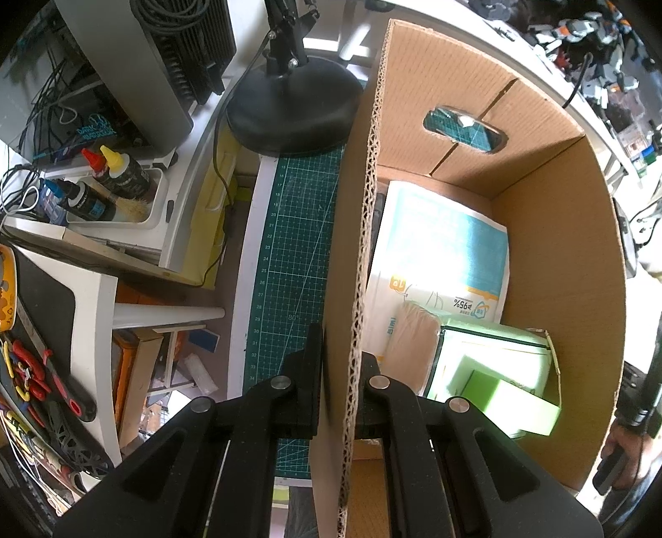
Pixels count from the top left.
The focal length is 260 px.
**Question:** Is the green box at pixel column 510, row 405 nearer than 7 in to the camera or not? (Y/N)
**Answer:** Y

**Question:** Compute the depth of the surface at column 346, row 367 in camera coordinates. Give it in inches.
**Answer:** 2.8

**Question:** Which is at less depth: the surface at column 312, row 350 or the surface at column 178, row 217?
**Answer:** surface at column 312, row 350

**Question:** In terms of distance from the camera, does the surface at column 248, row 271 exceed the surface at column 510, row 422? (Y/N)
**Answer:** Y

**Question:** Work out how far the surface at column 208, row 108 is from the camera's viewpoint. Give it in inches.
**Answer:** 12.6

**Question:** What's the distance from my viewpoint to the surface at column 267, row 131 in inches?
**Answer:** 9.0

